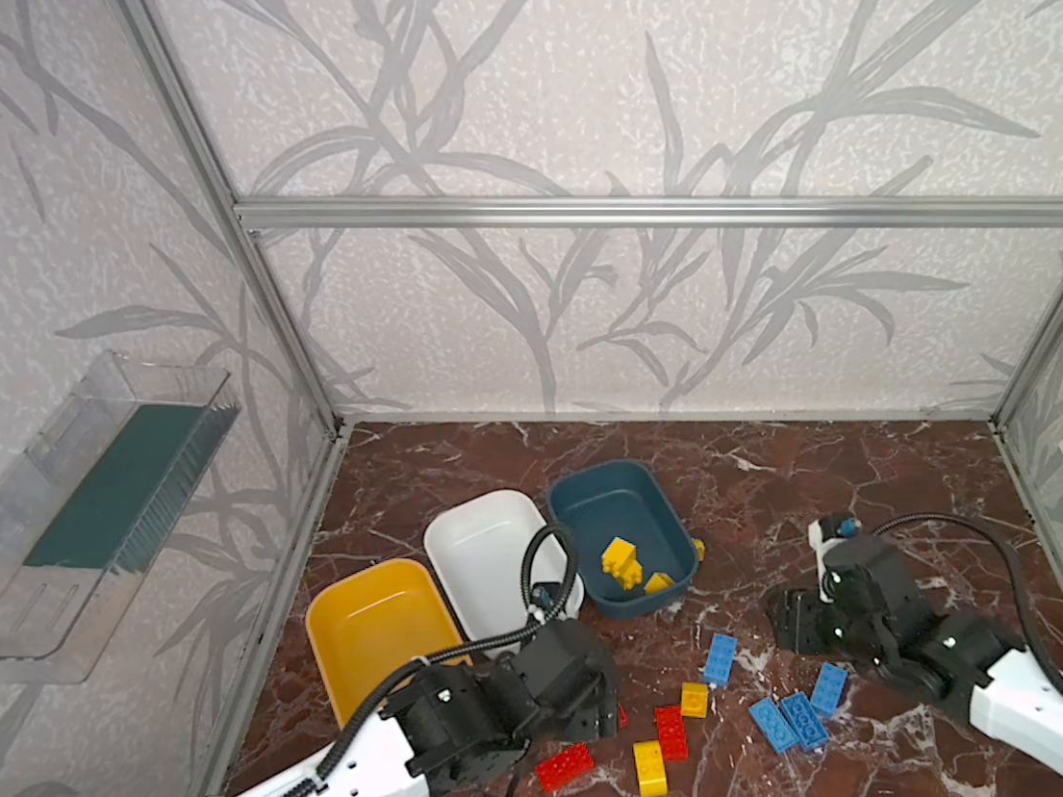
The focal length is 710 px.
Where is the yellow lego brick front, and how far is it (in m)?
(649, 760), 0.843 m
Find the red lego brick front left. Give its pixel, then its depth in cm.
(573, 762), 84.3 cm
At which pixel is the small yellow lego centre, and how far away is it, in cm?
(694, 704), 89.4 cm
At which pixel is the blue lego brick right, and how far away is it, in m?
(827, 693), 0.903 m
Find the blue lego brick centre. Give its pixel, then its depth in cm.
(721, 659), 93.5 cm
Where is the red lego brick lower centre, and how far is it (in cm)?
(673, 732), 86.3 cm
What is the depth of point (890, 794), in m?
0.840
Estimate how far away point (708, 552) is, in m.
1.043
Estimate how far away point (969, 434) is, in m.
1.210
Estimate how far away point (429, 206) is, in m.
0.967
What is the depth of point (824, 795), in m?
0.838
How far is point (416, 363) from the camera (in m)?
1.187
